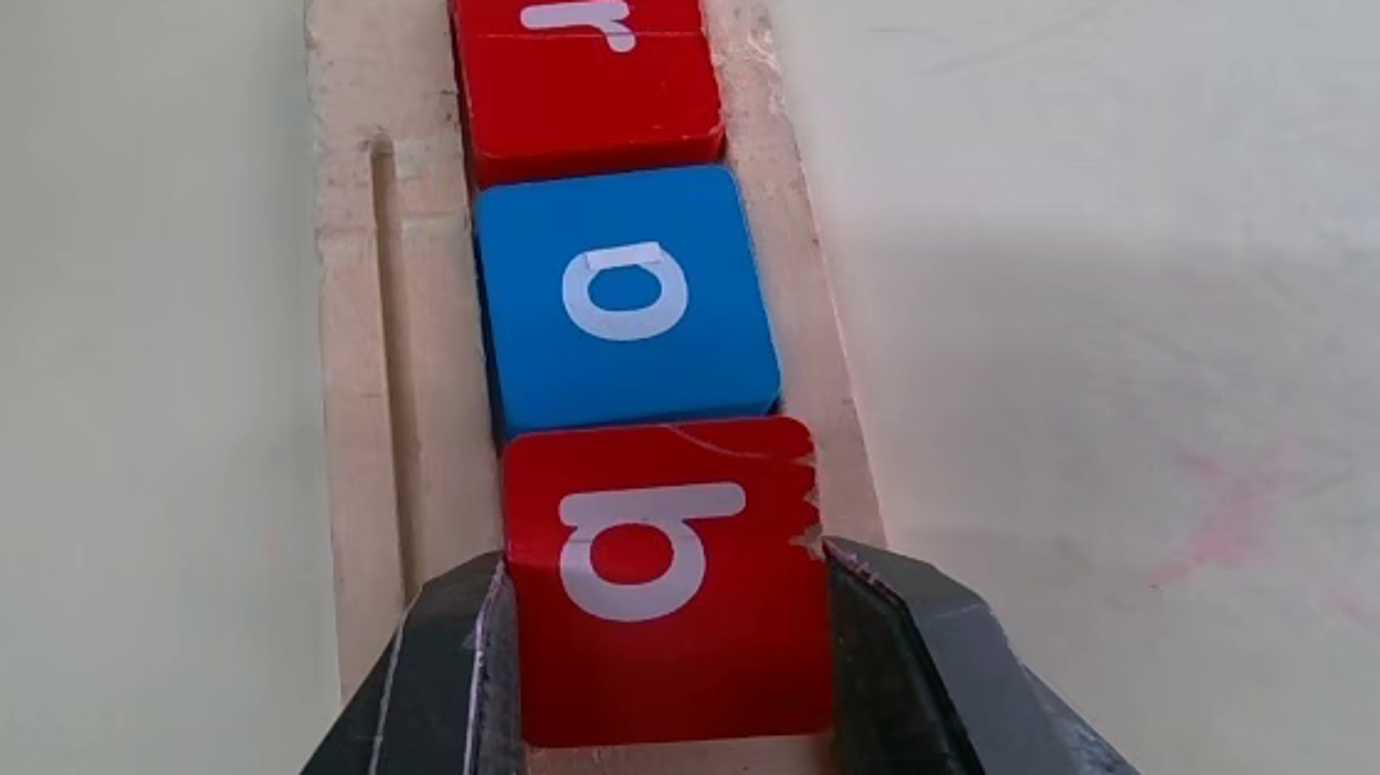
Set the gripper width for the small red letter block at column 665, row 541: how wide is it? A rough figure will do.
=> 3 cm
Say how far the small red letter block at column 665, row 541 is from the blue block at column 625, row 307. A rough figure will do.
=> 3 cm
